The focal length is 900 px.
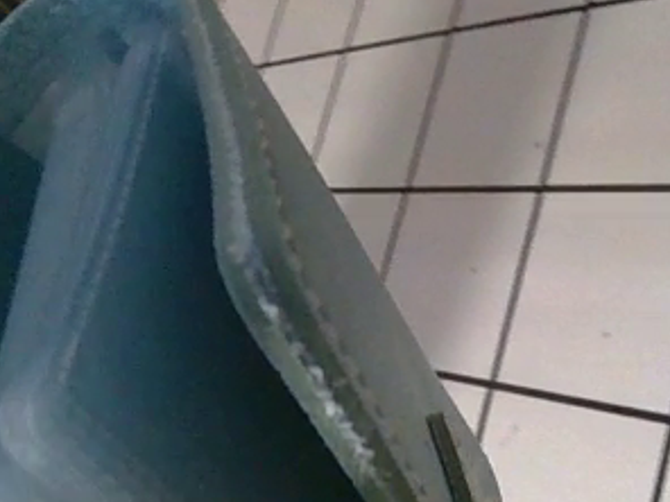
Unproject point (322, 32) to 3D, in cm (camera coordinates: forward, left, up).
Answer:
(64.2, 0.7, 15.2)

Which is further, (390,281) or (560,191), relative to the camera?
(390,281)

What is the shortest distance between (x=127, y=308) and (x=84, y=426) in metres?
0.011

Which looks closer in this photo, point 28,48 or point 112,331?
point 112,331

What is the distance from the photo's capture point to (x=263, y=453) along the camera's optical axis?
91 millimetres

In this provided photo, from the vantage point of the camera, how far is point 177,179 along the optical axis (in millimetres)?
89

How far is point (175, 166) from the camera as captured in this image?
0.090 m

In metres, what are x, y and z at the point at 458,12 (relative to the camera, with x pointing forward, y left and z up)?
(0.534, -0.074, 0.141)

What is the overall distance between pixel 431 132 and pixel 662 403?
226 millimetres

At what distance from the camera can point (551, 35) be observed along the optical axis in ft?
1.531

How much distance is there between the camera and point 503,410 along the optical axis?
41.0 centimetres

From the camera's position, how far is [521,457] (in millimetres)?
394

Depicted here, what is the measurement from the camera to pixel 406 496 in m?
0.072

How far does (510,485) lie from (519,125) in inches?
7.31

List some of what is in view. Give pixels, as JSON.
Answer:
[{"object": "clear pocket", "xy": [123, 435]}]

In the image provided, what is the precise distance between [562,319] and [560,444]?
0.058 meters

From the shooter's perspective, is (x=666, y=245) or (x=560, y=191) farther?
(x=560, y=191)

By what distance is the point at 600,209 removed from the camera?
40.4 centimetres
